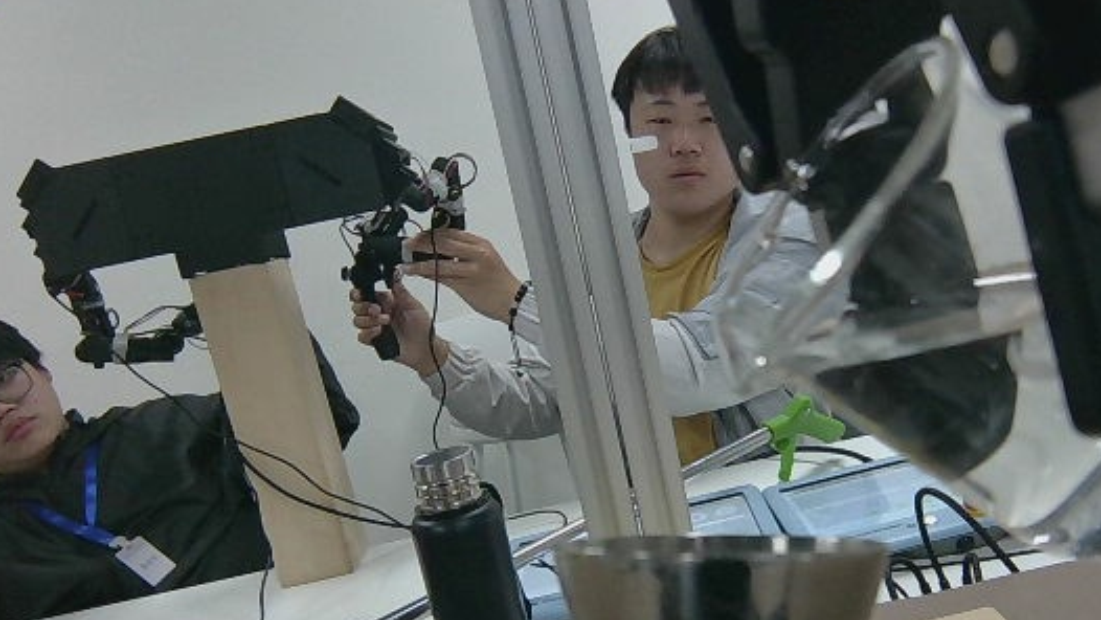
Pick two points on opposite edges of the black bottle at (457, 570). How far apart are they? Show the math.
Actual size ≈ 6.6 cm
Opposite edges: (426, 578), (511, 557)
Apparent size = √((511 − 426)² + (578 − 557)²) = 88 px
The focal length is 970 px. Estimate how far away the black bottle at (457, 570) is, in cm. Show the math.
Depth = focal length × actual size / apparent size = 970 × 6.6 / 88 = 72.8 cm
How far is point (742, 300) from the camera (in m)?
0.187
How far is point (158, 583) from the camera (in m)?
1.349
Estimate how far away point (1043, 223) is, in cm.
12.3
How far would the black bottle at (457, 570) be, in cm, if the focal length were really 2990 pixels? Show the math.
Depth = focal length × actual size / apparent size = 2990 × 6.6 / 88 = 224.2 cm
